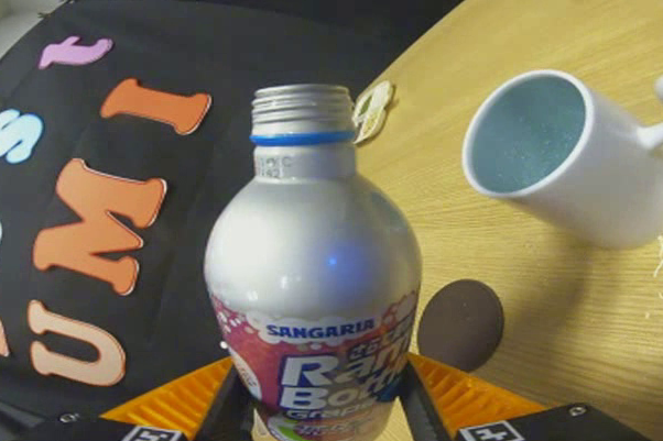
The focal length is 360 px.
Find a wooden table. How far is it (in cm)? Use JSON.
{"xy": [588, 352], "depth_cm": 10.4}
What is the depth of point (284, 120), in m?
0.08
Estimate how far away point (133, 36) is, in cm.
61.6
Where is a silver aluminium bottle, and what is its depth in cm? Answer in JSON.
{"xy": [313, 264], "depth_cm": 8.0}
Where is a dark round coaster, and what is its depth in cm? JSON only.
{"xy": [462, 324], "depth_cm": 18.5}
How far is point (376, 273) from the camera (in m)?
0.08
